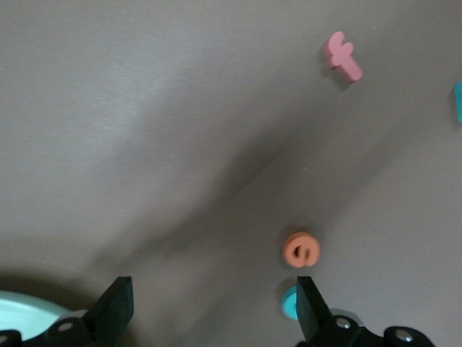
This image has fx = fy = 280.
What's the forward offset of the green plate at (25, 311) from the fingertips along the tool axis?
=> 0.3 inches
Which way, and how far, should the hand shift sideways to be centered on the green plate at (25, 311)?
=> 4.7 inches to the left
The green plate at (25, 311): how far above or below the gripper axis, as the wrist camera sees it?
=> 0.9 inches down
